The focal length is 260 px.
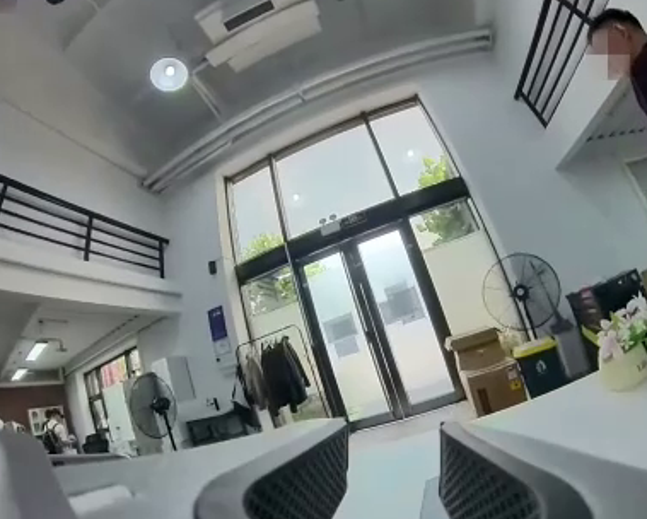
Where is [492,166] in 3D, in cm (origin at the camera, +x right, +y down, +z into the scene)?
(198.4, -121.7, 267.3)

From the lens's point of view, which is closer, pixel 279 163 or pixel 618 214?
pixel 618 214

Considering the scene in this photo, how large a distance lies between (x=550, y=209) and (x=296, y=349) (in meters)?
3.511

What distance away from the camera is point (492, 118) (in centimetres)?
282.2

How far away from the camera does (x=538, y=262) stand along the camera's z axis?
7.076 feet

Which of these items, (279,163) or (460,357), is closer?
(460,357)

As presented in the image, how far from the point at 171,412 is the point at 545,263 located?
478.1cm

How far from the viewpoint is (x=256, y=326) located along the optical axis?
3.614 m

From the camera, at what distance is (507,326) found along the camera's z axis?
87.99 inches

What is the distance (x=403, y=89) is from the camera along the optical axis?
11.644 feet

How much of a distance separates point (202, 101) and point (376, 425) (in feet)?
18.444

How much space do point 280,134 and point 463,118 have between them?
268.4 cm

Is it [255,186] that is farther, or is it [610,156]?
[255,186]

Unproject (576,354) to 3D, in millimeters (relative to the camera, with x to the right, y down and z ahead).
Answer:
(2455, 891, 1658)

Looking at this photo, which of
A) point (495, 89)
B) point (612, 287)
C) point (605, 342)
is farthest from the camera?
point (495, 89)

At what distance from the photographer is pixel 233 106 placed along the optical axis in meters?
4.373

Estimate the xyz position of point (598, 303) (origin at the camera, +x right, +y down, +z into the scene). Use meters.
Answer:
(2.243, 0.292, 1.360)

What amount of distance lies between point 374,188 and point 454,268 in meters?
1.552

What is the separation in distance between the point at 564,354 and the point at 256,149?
5.007 m

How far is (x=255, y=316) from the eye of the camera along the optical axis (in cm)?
367.2

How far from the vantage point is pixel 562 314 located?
6.196ft

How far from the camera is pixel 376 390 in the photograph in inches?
110.16

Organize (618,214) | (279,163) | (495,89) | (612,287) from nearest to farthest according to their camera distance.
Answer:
(612,287)
(618,214)
(495,89)
(279,163)
